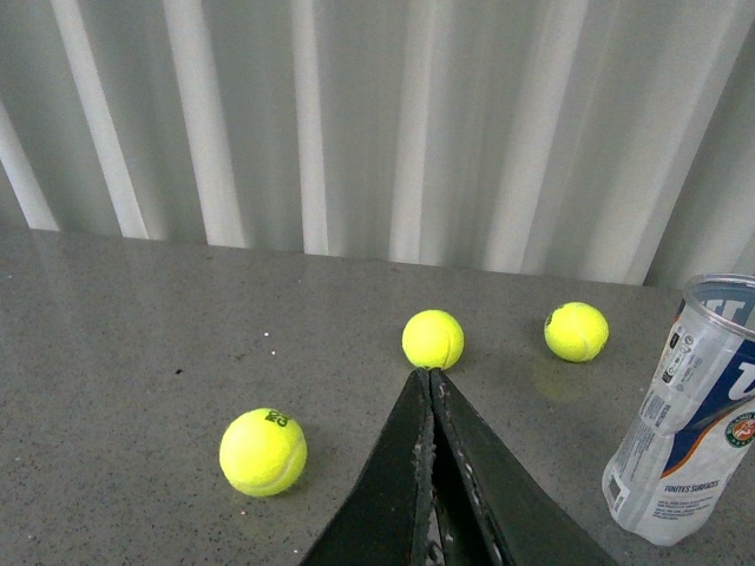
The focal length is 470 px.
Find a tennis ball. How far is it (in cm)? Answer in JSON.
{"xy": [263, 445], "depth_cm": 35.5}
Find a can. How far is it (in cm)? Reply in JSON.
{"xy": [690, 435], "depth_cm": 31.0}
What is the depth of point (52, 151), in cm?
71.6
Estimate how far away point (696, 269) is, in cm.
70.7
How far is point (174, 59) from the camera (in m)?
0.603
